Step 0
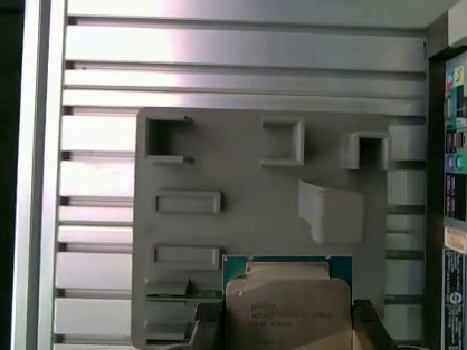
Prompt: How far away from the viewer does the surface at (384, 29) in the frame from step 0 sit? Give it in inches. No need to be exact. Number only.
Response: 15

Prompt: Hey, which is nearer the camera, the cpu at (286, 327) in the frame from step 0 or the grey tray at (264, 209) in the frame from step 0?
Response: cpu

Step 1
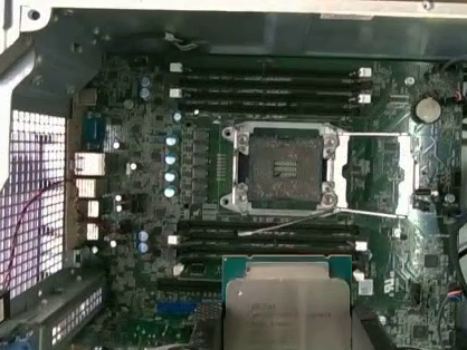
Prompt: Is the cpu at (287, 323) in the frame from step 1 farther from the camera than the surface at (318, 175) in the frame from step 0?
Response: no

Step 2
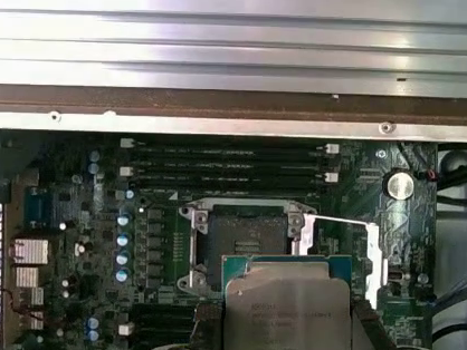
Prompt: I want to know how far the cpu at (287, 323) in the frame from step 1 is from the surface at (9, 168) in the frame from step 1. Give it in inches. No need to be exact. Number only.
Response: 7

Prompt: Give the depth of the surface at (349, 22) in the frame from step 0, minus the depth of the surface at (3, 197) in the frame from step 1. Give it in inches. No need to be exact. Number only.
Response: 5

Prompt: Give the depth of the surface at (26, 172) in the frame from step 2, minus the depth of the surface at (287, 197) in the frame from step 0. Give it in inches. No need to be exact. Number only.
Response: -3

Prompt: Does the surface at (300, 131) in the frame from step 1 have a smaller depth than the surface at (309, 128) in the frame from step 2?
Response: no

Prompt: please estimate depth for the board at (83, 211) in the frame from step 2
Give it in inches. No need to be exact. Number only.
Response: 13

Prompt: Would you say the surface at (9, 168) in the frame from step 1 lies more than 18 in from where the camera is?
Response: no

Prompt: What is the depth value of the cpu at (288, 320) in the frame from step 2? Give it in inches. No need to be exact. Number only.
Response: 6

